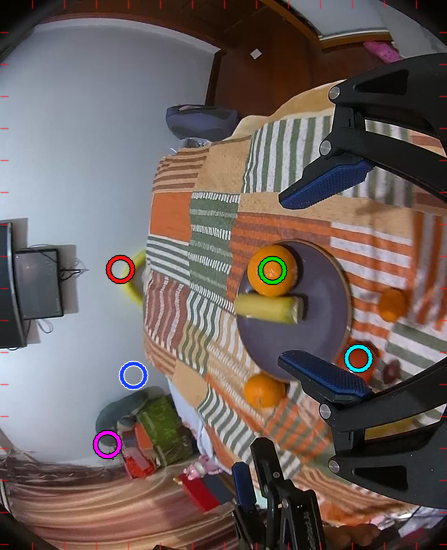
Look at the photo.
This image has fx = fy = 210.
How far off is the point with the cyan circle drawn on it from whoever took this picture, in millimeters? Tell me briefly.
Roughly 181 mm from the viewpoint.

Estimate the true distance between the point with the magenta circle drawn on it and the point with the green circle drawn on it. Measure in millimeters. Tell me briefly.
1902 mm or so.

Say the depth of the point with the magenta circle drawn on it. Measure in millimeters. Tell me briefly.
Its depth is about 1129 mm.

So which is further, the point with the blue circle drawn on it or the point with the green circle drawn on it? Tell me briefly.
The point with the blue circle drawn on it is more distant.

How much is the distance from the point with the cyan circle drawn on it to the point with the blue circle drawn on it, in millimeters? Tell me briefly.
Around 1574 mm.

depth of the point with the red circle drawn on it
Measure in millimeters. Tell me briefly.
Approximately 1185 mm.

